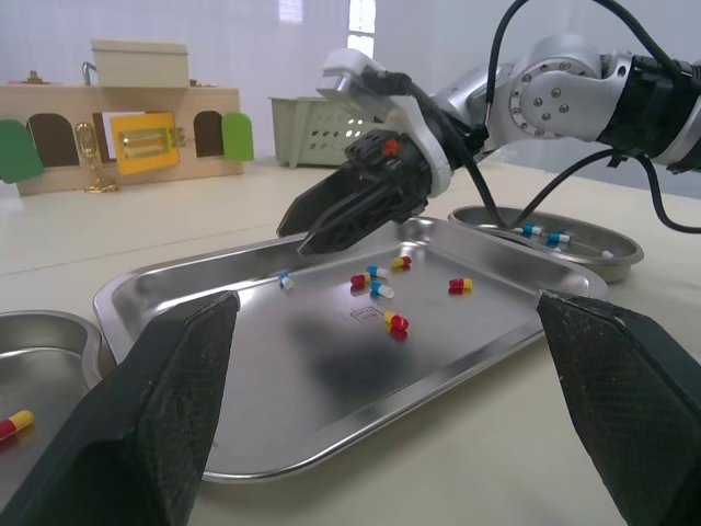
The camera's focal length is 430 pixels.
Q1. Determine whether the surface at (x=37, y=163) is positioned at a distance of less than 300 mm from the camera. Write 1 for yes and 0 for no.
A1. 0

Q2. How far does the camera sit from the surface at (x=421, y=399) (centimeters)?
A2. Estimated at 17.7 cm.

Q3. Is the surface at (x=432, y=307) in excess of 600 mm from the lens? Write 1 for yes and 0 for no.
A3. 0

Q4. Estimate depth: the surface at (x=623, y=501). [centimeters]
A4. Close to 7.2 cm.

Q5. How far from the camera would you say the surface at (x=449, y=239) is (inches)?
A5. Its depth is about 15.5 in.

